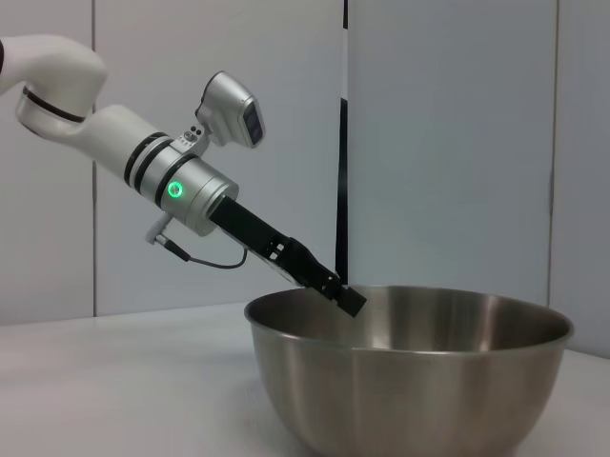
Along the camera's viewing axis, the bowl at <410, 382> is 306 millimeters out.
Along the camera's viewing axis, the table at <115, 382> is 526 millimeters out.
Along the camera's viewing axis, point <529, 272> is 724 millimeters out.
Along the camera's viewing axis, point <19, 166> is 741 millimeters out.
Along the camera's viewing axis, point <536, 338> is 407 millimeters out.
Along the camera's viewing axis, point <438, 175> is 843 millimeters out.
